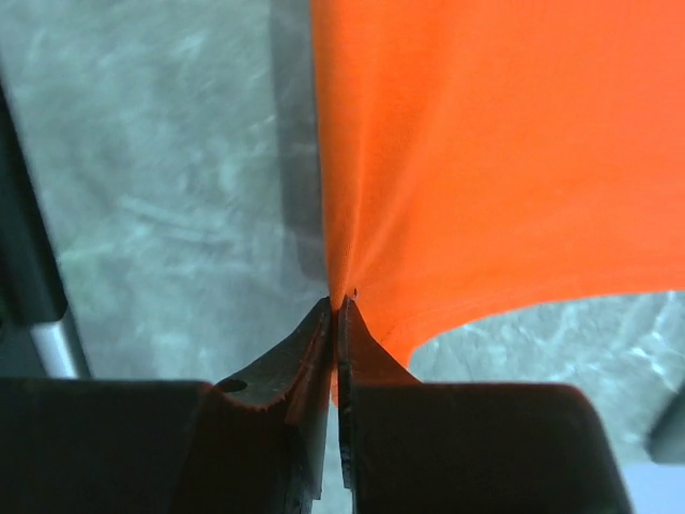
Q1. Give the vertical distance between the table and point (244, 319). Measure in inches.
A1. It's 0.0 inches up.

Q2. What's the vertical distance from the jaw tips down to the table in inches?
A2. The tips are 1.2 inches up.

